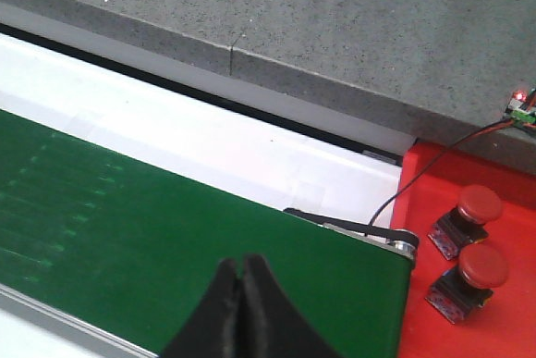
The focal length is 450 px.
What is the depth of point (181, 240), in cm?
36.8
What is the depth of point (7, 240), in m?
0.358
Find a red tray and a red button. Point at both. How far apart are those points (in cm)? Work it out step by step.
Red tray: at (485, 354), depth ~ 39.2 cm
Red button: at (483, 266), depth ~ 36.1 cm
Gap in the image plane ~ 8.4 cm
Depth gap = 39.2 - 36.1 = 3.1 cm
Straight-line distance = sqrt(gap in the image plane**2 + depth gap**2) = sqrt(8.4**2 + 3.1**2) = 9.0 cm
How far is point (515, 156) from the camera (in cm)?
44.9
